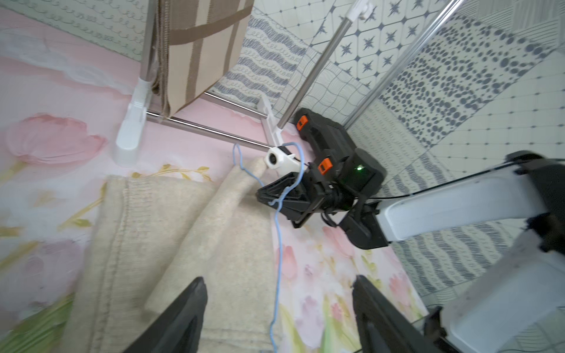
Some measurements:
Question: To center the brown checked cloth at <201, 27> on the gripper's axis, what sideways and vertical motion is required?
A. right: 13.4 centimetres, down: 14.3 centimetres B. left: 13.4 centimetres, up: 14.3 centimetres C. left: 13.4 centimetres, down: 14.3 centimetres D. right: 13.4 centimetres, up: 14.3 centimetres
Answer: B

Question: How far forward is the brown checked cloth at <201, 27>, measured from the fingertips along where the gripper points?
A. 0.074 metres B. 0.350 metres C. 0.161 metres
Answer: B

